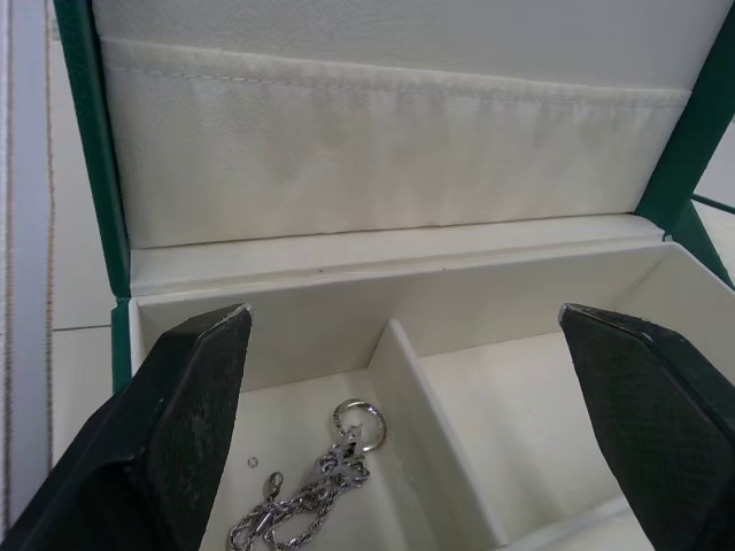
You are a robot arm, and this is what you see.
Query: How far is pixel (107, 433) away from pixel (664, 480) in m? No need to be exact.
Result: The segment joining pixel (107, 433) and pixel (664, 480) has a length of 0.08 m.
Query: is pixel (383, 215) further away than 0.3 m from cam
Answer yes or no.
Result: No.
Query: How far into the scene is pixel (664, 480), counting from the camera in m? No need to be exact.
Result: Along the camera's viewing axis, pixel (664, 480) is 0.07 m out.
